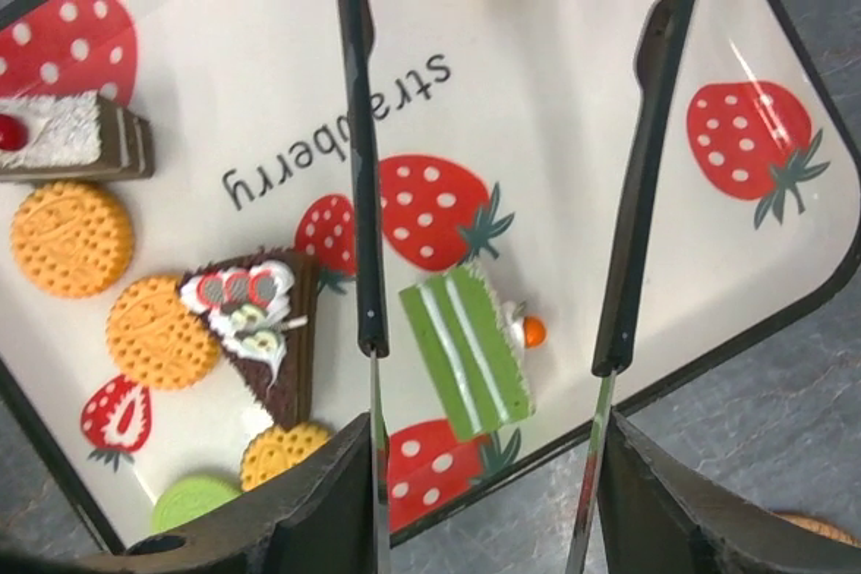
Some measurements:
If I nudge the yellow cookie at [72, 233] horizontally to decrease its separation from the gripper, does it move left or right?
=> right
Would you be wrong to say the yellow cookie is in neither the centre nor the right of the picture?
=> no
